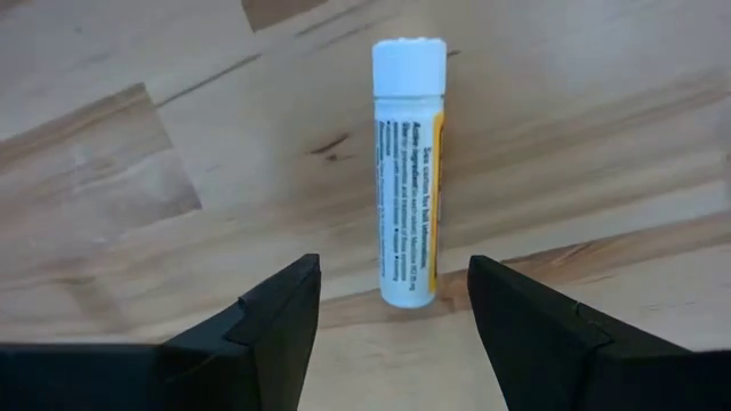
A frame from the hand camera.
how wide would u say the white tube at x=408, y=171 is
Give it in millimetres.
Approximately 17 millimetres.
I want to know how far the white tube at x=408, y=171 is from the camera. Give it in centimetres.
It's 9.7 centimetres away.
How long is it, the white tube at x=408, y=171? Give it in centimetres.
It's about 7.3 centimetres long.
